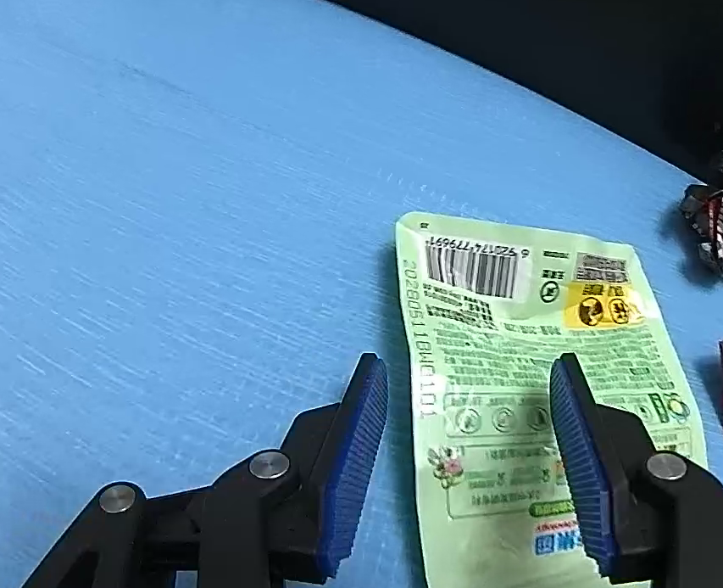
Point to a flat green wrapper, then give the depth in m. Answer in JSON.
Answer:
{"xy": [521, 405], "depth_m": 0.126}

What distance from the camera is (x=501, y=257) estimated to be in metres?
0.151

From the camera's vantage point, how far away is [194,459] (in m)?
0.116

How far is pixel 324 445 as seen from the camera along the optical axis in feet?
0.295

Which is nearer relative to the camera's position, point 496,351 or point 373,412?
point 373,412

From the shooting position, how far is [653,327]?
0.158 meters

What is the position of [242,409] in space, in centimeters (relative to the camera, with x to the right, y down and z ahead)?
(-3.0, 2.9, 12.6)

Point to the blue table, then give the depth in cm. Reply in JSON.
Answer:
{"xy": [90, 210], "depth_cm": 14.2}

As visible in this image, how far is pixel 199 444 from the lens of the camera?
118mm

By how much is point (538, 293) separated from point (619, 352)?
0.107 ft

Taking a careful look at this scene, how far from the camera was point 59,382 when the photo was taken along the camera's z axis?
0.380 feet

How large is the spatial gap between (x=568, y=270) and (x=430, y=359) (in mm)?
58

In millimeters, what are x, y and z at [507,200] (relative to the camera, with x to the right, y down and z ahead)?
(53, -34, 184)

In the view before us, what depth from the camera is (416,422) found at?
0.120 m

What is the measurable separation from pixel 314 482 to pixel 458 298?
7.8cm

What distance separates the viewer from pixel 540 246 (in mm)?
151

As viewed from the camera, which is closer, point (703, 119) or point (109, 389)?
point (109, 389)

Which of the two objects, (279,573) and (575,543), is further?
(575,543)

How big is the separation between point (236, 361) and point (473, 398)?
0.198ft
